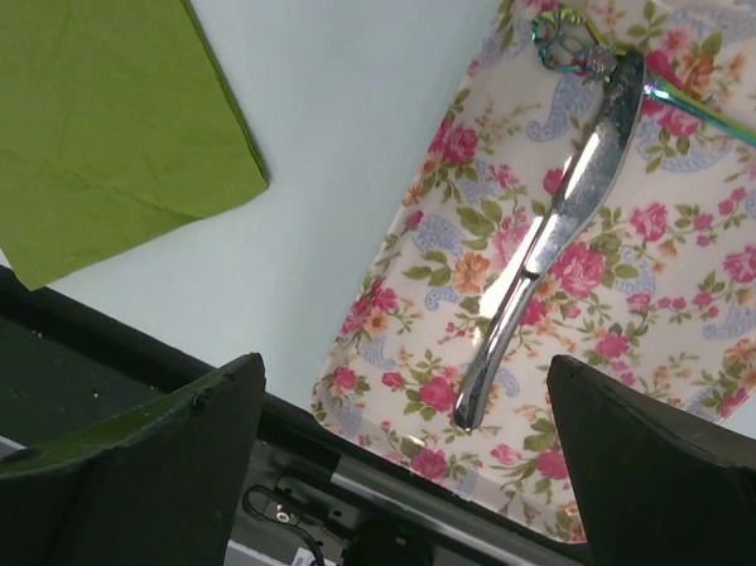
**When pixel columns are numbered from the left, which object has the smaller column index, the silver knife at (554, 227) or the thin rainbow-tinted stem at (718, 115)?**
the silver knife

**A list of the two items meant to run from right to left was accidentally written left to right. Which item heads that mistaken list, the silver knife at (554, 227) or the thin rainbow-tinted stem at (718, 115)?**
the silver knife

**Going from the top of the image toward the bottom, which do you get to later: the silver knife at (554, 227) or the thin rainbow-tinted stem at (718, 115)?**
the silver knife

